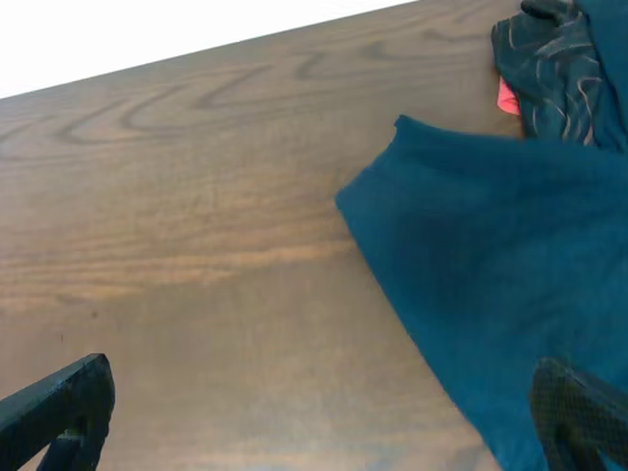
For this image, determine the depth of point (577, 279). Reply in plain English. Point (577, 279) sits about 0.349 meters away.
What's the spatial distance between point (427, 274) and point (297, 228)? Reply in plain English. roughly 0.140 meters
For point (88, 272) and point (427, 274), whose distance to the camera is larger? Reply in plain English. I'd go with point (88, 272).
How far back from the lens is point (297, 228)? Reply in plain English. 0.443 meters or so.
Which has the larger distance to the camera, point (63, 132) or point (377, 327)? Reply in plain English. Point (63, 132), it's more distant.
